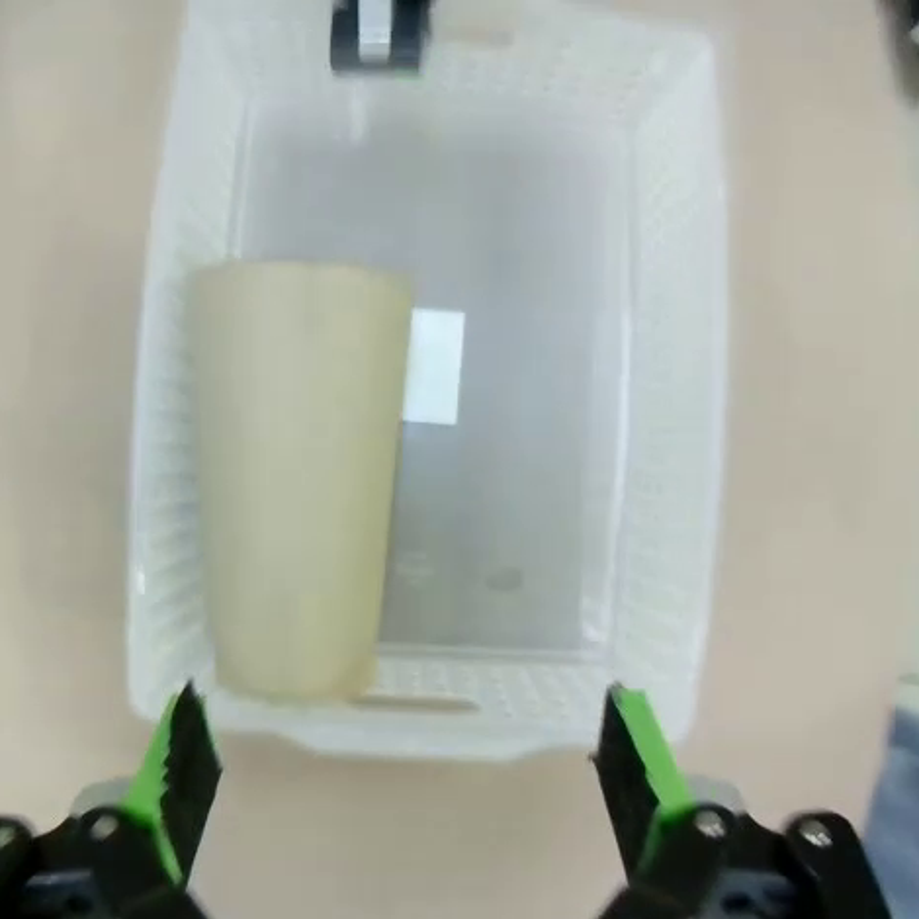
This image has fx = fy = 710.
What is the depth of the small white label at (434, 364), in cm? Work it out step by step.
Real span ≈ 5.2 cm
Edge pixels: (430, 422), (439, 309)
Apparent span = √((439 − 430)² + (422 − 309)²) = 113 px
Depth = focal length × real span ÷ apparent span = 710 × 5.2 ÷ 113 = 32.7 cm
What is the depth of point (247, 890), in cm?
31.8
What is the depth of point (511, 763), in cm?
31.8
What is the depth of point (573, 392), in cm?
31.7
